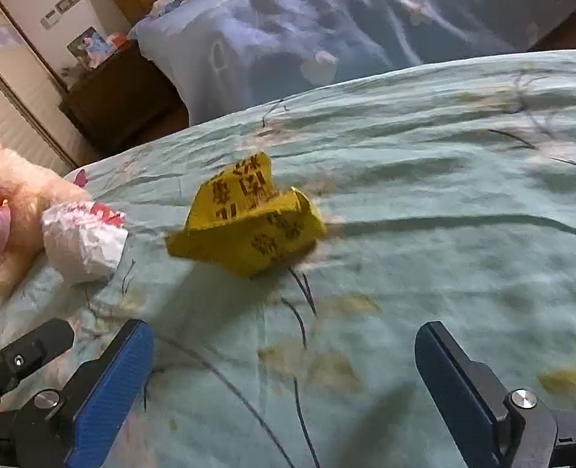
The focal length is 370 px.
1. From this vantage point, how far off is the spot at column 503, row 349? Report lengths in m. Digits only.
0.107
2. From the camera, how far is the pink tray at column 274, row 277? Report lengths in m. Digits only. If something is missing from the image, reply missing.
missing
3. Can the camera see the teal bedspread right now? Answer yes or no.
Yes.
